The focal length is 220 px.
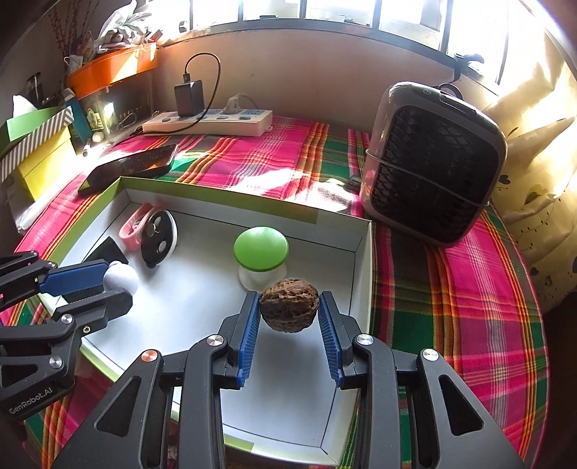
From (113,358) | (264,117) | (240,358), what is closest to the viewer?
(240,358)

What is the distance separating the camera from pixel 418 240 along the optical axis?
0.606ft

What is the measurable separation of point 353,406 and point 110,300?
0.441 feet

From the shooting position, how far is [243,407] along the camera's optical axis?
0.315 ft

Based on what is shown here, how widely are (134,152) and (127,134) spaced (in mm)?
171

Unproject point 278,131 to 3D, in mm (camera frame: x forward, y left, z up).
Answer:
(334, 14, 183)

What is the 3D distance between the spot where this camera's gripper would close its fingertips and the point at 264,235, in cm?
4.3

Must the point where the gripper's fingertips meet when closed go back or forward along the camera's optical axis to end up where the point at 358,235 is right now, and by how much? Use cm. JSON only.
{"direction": "forward", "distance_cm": 2.4}

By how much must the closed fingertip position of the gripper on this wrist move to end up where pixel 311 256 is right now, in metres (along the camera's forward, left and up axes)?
(0.035, -0.017, 0.026)

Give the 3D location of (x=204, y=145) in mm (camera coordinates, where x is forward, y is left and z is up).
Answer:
(291, 122, 143)

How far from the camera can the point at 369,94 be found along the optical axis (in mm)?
330

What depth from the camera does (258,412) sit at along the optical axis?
0.309 ft

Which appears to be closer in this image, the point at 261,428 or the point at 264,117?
the point at 261,428

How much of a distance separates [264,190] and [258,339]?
5.64 inches

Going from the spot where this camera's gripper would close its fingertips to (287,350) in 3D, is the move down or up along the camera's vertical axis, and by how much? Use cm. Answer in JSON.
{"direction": "down", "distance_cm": 2.7}

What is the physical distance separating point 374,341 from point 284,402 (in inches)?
2.56

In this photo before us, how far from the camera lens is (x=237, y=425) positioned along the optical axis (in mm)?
88

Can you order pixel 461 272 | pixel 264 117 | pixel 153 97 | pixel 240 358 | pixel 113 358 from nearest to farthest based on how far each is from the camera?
1. pixel 240 358
2. pixel 113 358
3. pixel 461 272
4. pixel 264 117
5. pixel 153 97

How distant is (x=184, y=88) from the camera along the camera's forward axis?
283 mm

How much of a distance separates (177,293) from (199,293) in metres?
0.017

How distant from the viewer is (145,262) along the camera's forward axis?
0.145 metres

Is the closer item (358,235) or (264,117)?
(358,235)

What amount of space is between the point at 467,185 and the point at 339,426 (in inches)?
7.01

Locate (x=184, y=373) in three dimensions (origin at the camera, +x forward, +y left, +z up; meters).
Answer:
(0.058, 0.034, -0.043)

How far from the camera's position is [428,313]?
0.138 metres

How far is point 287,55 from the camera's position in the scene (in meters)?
0.319

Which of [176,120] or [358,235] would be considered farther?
[176,120]
